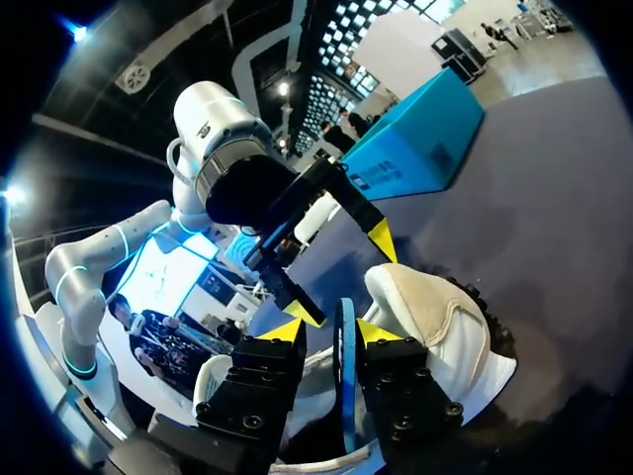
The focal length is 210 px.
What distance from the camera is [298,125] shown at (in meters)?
6.734

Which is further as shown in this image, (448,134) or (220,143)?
(448,134)

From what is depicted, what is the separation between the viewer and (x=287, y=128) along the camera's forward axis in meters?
6.739

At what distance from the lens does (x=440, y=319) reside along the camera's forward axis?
7.6 cm

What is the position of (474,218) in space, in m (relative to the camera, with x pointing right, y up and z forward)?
(0.181, 0.032, 0.216)

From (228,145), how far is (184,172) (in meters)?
0.192

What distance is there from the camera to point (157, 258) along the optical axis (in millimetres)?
1375

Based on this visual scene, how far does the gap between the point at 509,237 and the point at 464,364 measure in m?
0.158

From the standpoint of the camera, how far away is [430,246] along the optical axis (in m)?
0.258

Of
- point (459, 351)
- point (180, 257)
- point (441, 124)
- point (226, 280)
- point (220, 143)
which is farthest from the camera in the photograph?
point (226, 280)

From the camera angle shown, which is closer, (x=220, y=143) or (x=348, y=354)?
(x=348, y=354)

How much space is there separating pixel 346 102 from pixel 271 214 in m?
7.493

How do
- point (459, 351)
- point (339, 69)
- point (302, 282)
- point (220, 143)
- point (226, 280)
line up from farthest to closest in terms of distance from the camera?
point (339, 69), point (226, 280), point (302, 282), point (220, 143), point (459, 351)

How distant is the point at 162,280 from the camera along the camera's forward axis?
1375 mm

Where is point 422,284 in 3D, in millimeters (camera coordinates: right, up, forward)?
(42, -19, 87)

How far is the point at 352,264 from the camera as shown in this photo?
416 mm

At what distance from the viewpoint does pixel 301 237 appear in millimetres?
1649

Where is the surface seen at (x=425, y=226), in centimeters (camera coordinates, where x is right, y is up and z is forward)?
(14.6, 2.7, 29.6)

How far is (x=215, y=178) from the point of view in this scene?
0.119 meters

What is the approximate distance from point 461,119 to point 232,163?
424mm

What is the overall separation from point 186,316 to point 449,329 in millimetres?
3528

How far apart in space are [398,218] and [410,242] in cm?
9.8

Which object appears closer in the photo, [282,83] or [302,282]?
[302,282]
